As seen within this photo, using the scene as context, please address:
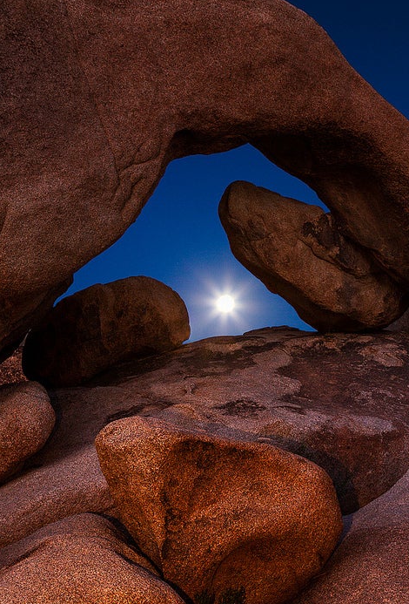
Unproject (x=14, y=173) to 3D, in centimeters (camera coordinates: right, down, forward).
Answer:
(-138, -93, 396)

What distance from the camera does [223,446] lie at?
2.62m

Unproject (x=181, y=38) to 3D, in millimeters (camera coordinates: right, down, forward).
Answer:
(-202, -2297, 4772)

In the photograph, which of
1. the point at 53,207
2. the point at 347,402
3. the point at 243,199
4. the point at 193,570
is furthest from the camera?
the point at 243,199

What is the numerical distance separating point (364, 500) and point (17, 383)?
3.01m

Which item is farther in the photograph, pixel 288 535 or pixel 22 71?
pixel 22 71

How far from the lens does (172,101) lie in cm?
479

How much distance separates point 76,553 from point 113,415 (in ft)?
8.52

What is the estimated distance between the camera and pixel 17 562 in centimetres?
258

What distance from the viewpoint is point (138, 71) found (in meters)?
4.61

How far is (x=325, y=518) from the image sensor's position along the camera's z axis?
2772 millimetres

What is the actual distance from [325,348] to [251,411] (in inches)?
76.4

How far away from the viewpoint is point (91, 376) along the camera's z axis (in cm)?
649

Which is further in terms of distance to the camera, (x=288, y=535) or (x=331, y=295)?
(x=331, y=295)

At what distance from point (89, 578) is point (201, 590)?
672 millimetres

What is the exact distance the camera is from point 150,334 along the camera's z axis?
657 centimetres

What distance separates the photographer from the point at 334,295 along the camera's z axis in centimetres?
652

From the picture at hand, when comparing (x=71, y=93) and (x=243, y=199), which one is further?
(x=243, y=199)

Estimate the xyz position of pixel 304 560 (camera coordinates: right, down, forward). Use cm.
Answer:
(50, 130, 273)

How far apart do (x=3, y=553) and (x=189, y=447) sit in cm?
141

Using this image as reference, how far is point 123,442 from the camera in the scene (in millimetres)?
2522

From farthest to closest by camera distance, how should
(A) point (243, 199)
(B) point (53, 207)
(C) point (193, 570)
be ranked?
(A) point (243, 199) > (B) point (53, 207) > (C) point (193, 570)

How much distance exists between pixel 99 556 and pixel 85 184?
2.82m
